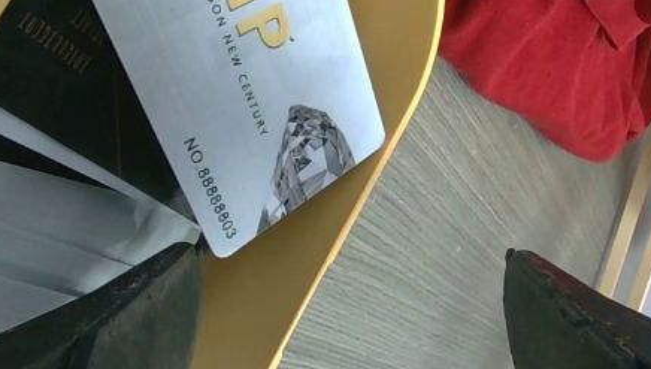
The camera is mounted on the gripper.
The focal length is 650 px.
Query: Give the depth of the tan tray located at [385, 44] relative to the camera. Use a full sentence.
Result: Looking through the camera, the tan tray located at [385, 44] is about 170 millimetres away.
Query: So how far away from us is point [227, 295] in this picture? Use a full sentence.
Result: From where the picture was taken, point [227, 295] is about 168 millimetres away.
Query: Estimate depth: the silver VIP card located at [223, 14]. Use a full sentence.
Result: The silver VIP card located at [223, 14] sits 129 millimetres from the camera.
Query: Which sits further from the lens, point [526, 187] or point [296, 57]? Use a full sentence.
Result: As for point [296, 57] and point [526, 187], the farther away is point [526, 187].
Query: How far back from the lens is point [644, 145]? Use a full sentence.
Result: Seen from the camera, point [644, 145] lies at a depth of 556 millimetres.
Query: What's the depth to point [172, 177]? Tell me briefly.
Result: Along the camera's viewing axis, point [172, 177] is 144 millimetres out.
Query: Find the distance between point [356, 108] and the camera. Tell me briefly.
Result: The z-distance from the camera to point [356, 108] is 155 millimetres.
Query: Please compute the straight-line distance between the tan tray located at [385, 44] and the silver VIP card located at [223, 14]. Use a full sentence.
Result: The distance separating the tan tray located at [385, 44] and the silver VIP card located at [223, 14] is roughly 55 millimetres.
